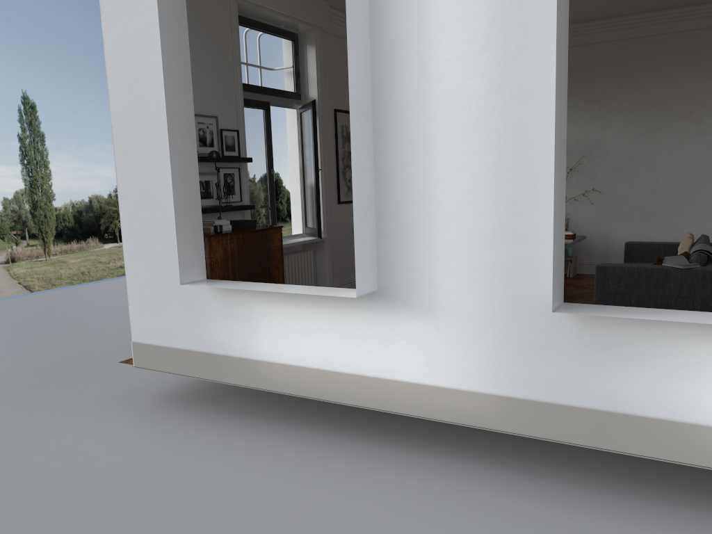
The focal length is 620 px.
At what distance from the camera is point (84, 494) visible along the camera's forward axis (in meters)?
4.21

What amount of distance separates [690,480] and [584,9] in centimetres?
723

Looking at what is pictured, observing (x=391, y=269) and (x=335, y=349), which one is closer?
(x=391, y=269)

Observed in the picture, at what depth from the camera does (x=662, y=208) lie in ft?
31.3

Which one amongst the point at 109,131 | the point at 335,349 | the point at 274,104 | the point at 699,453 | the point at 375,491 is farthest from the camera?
the point at 109,131

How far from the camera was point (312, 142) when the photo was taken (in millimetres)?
7797

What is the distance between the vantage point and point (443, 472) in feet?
14.3

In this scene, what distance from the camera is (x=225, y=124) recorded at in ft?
22.2

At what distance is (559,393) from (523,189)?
4.21ft

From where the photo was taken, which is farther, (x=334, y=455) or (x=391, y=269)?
(x=334, y=455)

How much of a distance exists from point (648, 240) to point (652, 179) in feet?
3.12

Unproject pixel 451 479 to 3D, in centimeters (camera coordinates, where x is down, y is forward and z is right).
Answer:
(137, 424, 66)

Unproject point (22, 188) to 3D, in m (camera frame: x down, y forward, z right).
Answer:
(-1.24, 8.24, -4.46)

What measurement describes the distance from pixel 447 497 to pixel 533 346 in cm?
113

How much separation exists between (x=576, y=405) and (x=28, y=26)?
8.33 m

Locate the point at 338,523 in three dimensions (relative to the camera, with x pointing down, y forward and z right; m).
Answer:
(1.48, 3.74, -0.10)

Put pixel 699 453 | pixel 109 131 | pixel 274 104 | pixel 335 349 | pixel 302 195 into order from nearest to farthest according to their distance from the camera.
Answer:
pixel 699 453, pixel 335 349, pixel 274 104, pixel 302 195, pixel 109 131

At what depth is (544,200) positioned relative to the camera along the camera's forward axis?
12.1 ft

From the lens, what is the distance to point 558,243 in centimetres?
353

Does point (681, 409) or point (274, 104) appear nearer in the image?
point (681, 409)

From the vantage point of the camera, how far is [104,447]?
498cm

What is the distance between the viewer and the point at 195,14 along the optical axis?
20.6ft

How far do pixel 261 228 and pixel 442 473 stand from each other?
3.19m
